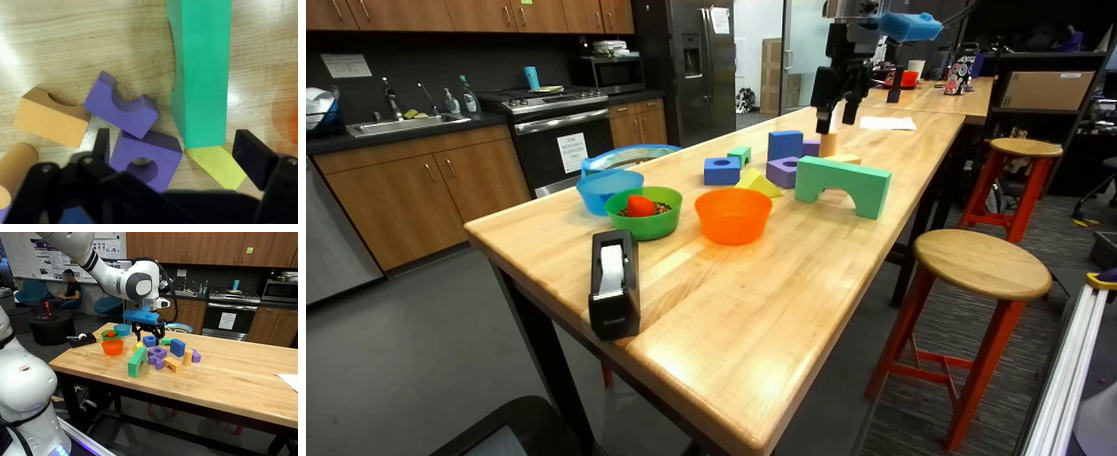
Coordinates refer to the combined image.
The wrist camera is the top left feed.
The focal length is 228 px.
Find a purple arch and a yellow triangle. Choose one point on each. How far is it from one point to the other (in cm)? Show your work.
Purple arch: at (124, 109), depth ~ 25.2 cm
Yellow triangle: at (219, 168), depth ~ 27.6 cm
Difference in the image plane ~ 13.5 cm
Depth difference = 27.6 - 25.2 = 2.4 cm
Distance = sqrt(difference in the image plane**2 + depth difference**2) = sqrt(13.5**2 + 2.4**2) = 13.7 cm
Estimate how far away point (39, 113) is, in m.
0.24
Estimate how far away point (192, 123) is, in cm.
20.4
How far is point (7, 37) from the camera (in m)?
0.25
